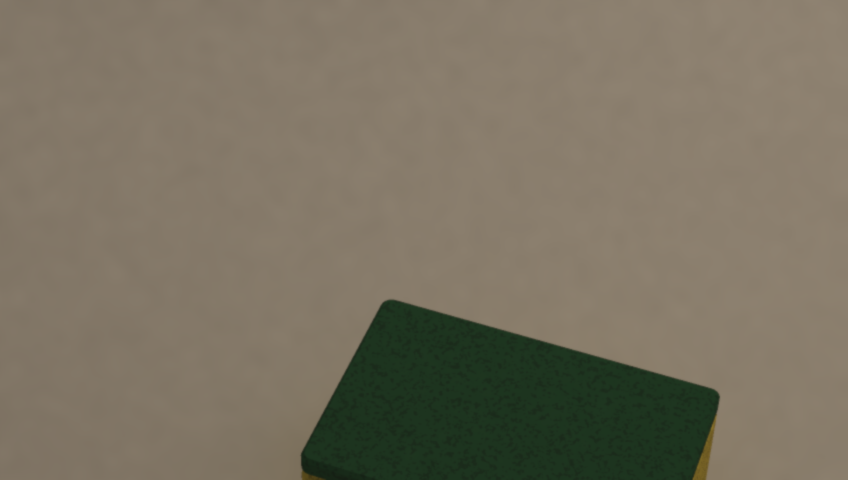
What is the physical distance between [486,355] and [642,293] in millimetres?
85

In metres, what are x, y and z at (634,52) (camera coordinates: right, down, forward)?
(0.070, -0.062, 0.694)

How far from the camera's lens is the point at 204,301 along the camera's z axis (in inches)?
24.03

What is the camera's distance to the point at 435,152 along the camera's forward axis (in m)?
0.66

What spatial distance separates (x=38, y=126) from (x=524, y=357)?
20.2cm

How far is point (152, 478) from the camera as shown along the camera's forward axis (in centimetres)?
56.3

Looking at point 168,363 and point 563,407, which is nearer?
point 563,407

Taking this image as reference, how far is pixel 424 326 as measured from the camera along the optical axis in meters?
0.55

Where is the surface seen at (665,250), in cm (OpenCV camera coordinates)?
(7.3, 0.3, 62.8)

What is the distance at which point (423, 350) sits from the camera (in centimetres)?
54.7

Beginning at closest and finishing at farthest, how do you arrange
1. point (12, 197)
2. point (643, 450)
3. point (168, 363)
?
1. point (643, 450)
2. point (168, 363)
3. point (12, 197)

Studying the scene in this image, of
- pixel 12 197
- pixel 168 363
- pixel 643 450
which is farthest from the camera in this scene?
pixel 12 197

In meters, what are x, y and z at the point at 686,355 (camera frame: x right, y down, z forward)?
(0.075, 0.033, 0.598)

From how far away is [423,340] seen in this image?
54.9cm

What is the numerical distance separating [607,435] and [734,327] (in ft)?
0.31

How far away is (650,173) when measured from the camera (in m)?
0.65

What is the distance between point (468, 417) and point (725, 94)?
0.20 meters

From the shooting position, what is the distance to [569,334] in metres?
0.60

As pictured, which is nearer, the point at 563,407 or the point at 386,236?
the point at 563,407

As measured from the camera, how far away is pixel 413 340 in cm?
54.9

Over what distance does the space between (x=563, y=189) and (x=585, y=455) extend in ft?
0.47

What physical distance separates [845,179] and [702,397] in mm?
143
